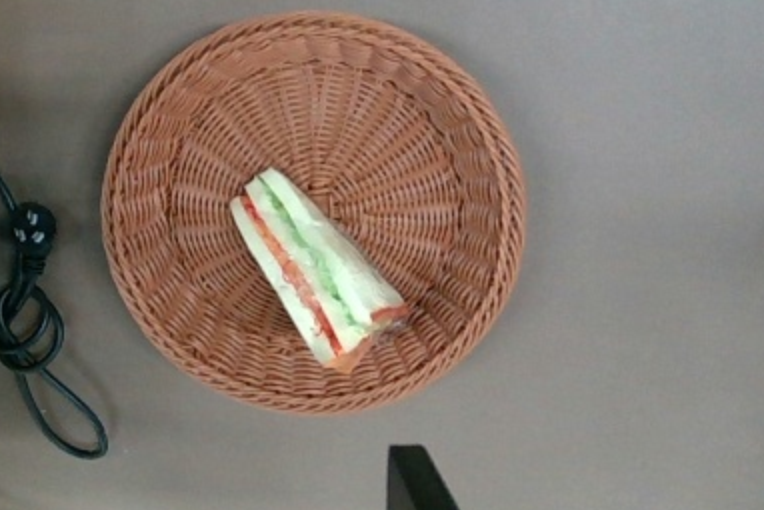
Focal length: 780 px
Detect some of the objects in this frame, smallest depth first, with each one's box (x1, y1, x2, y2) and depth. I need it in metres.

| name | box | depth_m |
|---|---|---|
| sandwich | [230, 168, 408, 372] | 0.490 |
| round brown wicker basket | [102, 12, 524, 414] | 0.556 |

